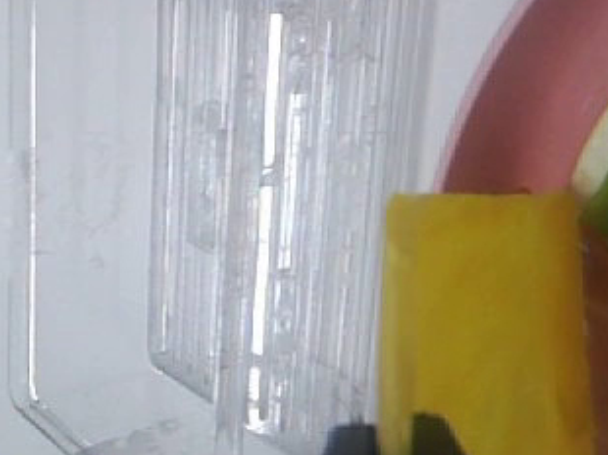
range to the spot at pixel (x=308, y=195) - 11.4 in
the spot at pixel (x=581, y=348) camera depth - 6.8 in
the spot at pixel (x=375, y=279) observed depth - 10.6 in
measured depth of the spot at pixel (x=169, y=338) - 14.1 in
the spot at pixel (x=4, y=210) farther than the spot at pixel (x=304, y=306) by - 7.1 in
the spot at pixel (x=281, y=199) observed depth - 11.8 in
